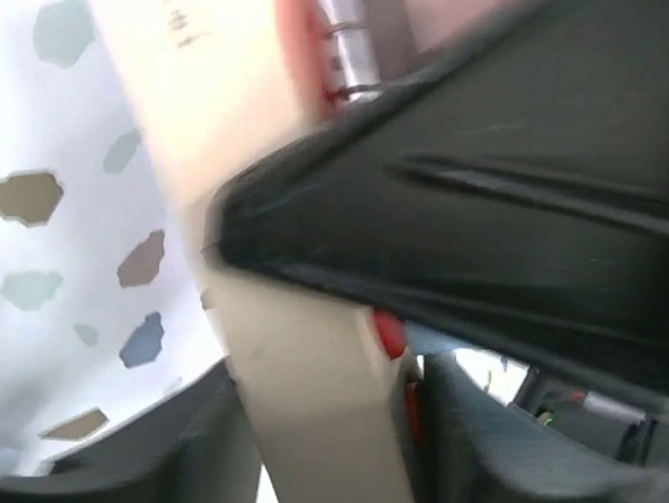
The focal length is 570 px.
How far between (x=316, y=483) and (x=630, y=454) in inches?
11.83

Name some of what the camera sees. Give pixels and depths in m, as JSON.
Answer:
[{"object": "socket", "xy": [325, 452], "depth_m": 0.106}]

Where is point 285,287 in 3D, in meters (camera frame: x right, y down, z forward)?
(-0.008, 0.006, 0.100)

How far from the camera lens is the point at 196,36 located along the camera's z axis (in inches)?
3.63

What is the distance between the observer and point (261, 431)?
108 mm

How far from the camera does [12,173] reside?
0.157 m

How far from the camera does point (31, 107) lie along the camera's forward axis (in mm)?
158

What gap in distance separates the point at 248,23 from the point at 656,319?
7.6 cm

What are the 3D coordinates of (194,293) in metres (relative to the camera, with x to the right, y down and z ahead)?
(-0.048, 0.015, 0.199)

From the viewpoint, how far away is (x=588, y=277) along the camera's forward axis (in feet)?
0.255

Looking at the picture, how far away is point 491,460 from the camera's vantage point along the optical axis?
7.0cm

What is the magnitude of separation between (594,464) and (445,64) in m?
0.056

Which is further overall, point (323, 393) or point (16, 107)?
point (16, 107)

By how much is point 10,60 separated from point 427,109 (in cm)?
12.6

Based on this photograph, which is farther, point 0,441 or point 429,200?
point 0,441

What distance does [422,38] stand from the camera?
0.103 meters

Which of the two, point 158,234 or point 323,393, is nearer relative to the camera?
point 323,393

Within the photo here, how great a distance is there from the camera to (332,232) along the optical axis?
9.0 centimetres
